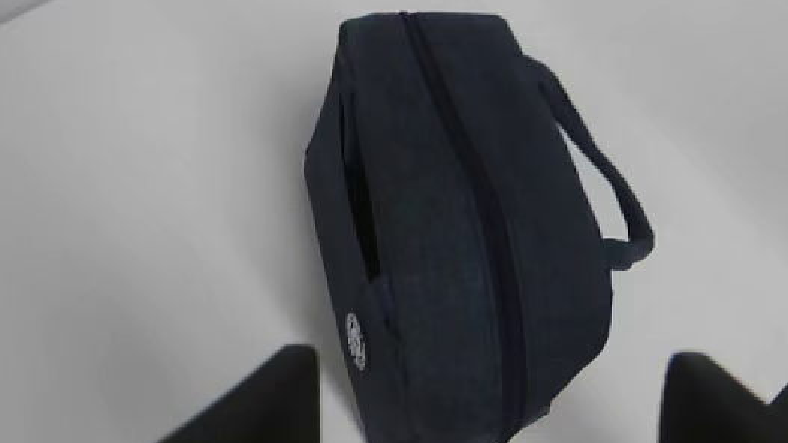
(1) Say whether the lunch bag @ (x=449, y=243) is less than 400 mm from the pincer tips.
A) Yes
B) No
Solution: A)
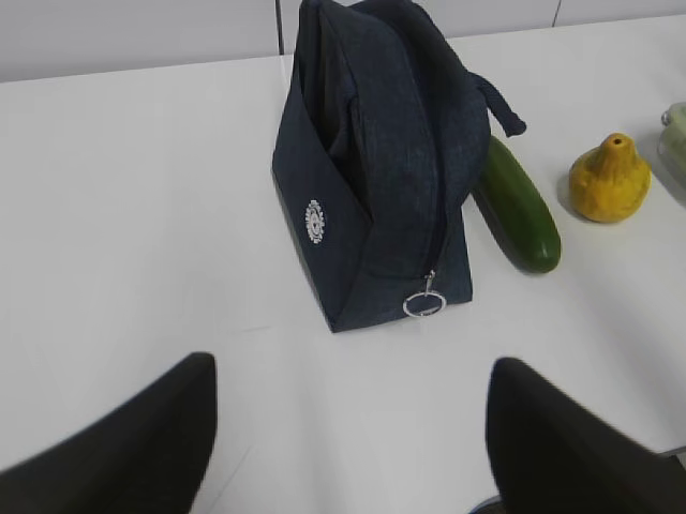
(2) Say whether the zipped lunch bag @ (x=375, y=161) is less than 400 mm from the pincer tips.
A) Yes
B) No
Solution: A)
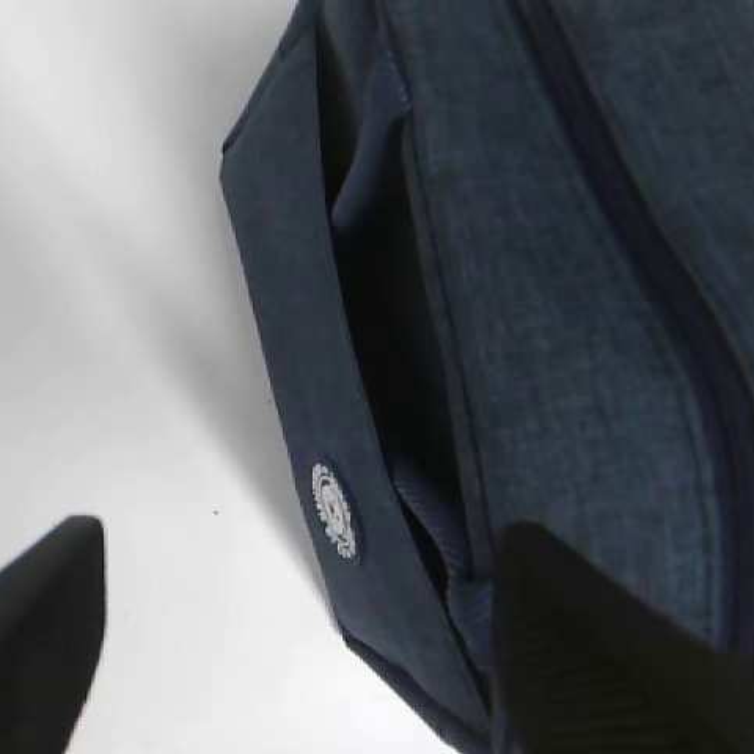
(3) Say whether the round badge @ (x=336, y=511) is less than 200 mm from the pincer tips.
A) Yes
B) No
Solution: A)
